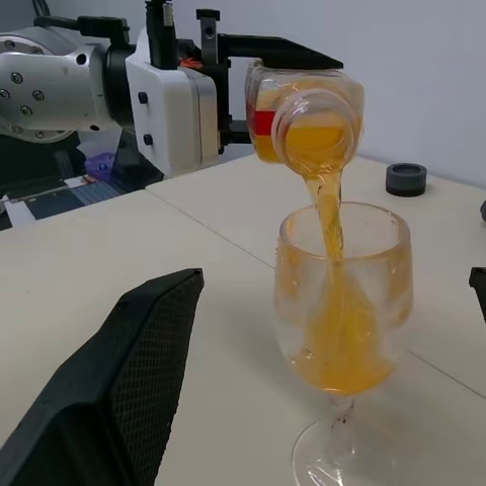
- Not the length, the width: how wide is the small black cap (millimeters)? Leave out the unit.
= 63
